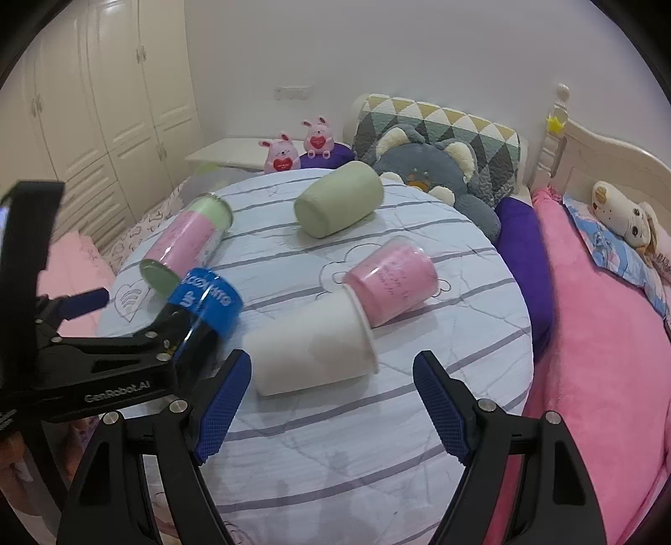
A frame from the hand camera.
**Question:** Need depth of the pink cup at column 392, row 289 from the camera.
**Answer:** 0.210 meters

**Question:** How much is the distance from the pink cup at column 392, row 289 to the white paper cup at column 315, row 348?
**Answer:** 0.085 meters

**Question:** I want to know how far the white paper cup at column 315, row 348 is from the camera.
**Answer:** 0.166 meters

